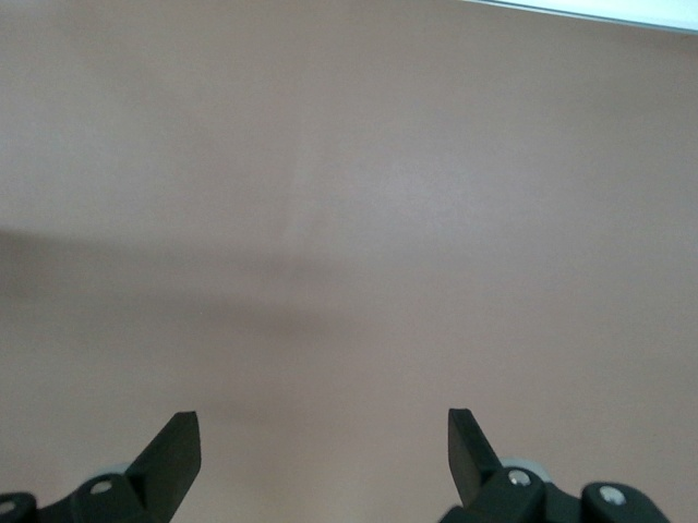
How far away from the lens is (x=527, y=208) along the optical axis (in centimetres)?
62.5

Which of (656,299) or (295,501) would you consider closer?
(656,299)

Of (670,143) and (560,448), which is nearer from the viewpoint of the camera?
(670,143)

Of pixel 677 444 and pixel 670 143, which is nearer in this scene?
pixel 670 143

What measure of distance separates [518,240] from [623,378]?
27.4 cm

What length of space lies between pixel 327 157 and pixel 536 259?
34.8 centimetres

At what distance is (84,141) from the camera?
2.066ft

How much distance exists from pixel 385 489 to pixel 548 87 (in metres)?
0.66

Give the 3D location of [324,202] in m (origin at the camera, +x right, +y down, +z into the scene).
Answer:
(-0.041, -0.091, 0.631)

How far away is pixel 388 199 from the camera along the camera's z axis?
0.63m

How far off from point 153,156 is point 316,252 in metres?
0.28

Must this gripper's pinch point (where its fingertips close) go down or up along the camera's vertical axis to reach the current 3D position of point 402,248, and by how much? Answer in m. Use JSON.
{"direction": "up", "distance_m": 0.081}

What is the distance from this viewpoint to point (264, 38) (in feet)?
2.00

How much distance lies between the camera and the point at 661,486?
662 mm

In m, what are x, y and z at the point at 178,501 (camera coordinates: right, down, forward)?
(-0.053, 0.073, 0.128)

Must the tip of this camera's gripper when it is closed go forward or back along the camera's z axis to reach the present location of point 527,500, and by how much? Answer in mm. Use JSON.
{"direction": "back", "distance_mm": 69}

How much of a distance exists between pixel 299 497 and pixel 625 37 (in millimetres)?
851

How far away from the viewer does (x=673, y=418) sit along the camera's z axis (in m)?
0.65

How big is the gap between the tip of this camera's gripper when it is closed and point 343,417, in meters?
0.53

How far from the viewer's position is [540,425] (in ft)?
2.16

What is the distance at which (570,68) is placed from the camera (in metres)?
0.60

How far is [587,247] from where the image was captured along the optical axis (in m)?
0.63

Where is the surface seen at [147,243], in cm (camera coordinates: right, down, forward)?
(-31.2, -3.0, 64.3)

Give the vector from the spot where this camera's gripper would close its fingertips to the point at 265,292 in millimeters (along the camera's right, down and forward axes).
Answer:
(-121, -15, 483)

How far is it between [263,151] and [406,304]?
313 millimetres
